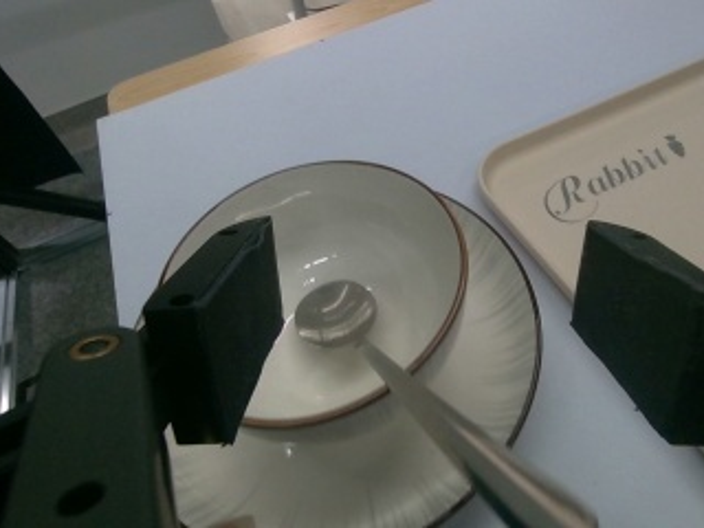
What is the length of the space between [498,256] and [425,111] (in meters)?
0.164

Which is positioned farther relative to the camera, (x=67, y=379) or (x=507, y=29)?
(x=507, y=29)

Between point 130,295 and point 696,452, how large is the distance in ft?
0.959

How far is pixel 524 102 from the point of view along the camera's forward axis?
328 mm

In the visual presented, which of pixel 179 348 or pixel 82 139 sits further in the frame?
pixel 82 139

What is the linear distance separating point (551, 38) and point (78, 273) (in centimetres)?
127.3

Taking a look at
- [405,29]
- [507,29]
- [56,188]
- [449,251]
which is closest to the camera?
[449,251]

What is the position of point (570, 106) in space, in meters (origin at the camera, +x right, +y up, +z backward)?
(0.151, 0.109, -0.315)

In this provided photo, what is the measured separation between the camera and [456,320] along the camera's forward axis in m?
0.151

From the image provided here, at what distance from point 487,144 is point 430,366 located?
20.4cm

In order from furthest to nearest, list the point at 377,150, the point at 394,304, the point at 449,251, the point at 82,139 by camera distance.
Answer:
1. the point at 82,139
2. the point at 377,150
3. the point at 394,304
4. the point at 449,251

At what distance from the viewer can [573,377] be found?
0.672 ft

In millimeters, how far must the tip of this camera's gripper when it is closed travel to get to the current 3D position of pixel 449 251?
76

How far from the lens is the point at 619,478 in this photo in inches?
6.98

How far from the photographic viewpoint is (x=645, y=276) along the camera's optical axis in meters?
0.082

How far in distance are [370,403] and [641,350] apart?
77 mm

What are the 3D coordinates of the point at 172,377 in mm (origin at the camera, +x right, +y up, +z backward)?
(-29, -18, -80)

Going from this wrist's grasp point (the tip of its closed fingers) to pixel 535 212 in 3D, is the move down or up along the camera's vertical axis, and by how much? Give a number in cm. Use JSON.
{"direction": "up", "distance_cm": 2.5}

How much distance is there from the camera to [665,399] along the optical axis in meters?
0.077

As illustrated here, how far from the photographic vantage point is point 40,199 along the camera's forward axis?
4.173ft

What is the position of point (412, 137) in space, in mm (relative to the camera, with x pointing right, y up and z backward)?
(42, 87, -327)

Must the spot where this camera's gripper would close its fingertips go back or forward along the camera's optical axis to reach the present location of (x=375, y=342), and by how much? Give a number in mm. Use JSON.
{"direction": "forward", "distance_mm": 105}

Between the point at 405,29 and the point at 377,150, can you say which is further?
the point at 405,29

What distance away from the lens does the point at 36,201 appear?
127.0 centimetres

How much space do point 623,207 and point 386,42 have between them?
0.833 feet

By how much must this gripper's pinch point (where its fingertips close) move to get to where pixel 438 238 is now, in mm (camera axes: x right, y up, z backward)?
(20, 5, -80)

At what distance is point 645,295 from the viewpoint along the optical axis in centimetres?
8.3
